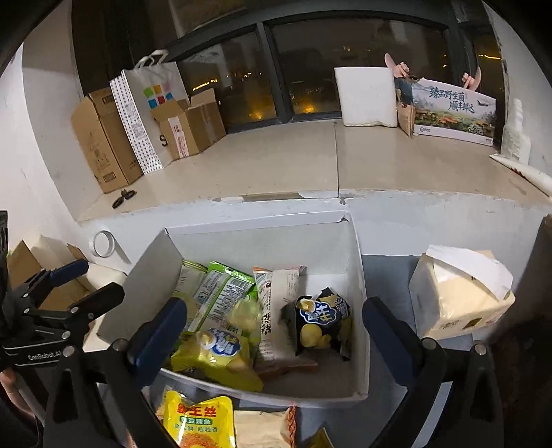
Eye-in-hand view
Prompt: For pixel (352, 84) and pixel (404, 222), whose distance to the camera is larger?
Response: Pixel (352, 84).

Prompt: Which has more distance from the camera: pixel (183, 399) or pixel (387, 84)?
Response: Pixel (387, 84).

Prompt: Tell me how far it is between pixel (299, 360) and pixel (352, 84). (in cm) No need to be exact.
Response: 61 cm.

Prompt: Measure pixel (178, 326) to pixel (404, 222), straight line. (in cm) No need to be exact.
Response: 30 cm.

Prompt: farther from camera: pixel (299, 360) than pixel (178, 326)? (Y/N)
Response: Y.

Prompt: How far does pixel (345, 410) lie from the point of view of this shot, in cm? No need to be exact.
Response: 17 cm.

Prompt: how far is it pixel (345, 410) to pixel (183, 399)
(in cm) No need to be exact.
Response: 19 cm.

